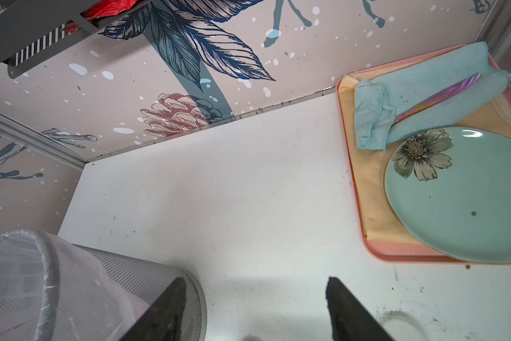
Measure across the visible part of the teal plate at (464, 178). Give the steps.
Actual size ≈ 19.8 cm
Edges: (463, 127), (463, 260)
Apparent size = 260 - 127 = 133 px
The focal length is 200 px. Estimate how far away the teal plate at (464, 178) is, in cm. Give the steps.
Distance from the camera = focal length * actual size / apparent size = 200 * 19.8 / 133 = 29.8 cm
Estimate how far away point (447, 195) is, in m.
0.312
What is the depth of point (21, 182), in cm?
62.6
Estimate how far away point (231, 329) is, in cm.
35.2
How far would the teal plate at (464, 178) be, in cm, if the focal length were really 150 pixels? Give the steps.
Distance from the camera = focal length * actual size / apparent size = 150 * 19.8 / 133 = 22.3 cm
